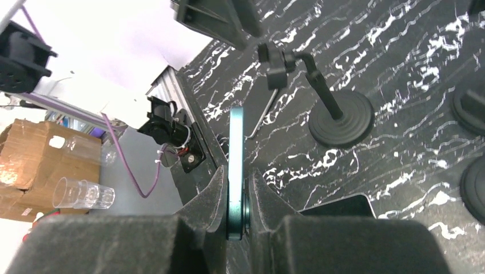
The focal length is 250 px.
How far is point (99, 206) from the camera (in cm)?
74.2
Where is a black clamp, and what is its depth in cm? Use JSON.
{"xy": [26, 53], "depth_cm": 37.9}
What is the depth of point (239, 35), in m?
0.286
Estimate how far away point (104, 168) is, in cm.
86.9
